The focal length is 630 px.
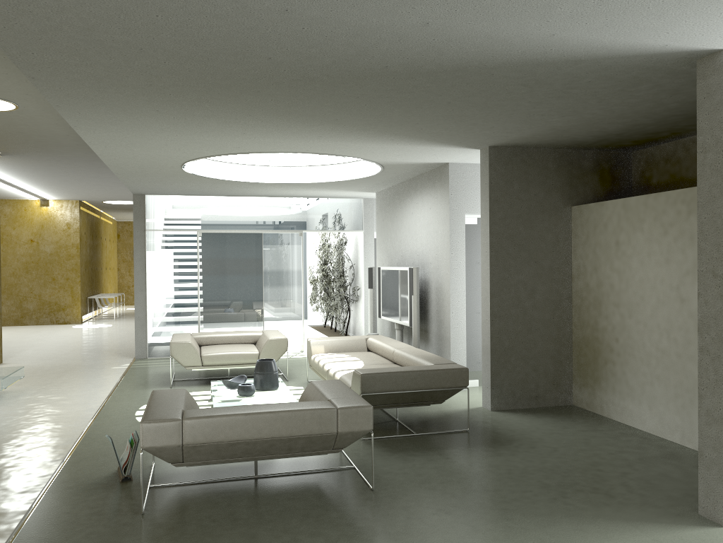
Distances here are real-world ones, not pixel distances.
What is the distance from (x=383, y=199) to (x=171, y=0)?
7327mm

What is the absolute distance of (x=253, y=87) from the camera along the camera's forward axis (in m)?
4.18

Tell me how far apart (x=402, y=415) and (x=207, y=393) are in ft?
8.27

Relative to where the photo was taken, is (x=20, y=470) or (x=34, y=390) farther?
(x=34, y=390)

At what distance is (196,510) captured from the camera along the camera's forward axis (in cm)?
387

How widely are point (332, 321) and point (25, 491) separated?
8.63 m

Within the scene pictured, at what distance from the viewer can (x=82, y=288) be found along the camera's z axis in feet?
55.6

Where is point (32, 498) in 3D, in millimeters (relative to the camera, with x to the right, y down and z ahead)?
(-2162, 1488, 4118)

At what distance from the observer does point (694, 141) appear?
19.5 ft

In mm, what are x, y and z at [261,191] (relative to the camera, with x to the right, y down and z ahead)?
(-1618, -1287, 10143)

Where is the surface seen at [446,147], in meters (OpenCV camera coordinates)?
(0.87, -1.27, 6.42)

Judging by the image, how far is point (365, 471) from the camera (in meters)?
4.58

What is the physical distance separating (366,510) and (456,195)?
441 centimetres

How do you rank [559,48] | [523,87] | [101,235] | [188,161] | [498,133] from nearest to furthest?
[559,48], [523,87], [498,133], [188,161], [101,235]

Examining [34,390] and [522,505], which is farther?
[34,390]

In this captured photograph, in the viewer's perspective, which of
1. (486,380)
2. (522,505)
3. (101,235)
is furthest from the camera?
(101,235)

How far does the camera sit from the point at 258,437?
13.0 feet

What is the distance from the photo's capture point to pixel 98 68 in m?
3.76

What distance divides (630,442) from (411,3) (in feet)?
13.5

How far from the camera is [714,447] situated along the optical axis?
362 centimetres

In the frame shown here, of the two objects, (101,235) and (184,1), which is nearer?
(184,1)

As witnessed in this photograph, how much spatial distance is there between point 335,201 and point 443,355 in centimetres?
439

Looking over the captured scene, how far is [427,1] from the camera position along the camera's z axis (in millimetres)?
2843
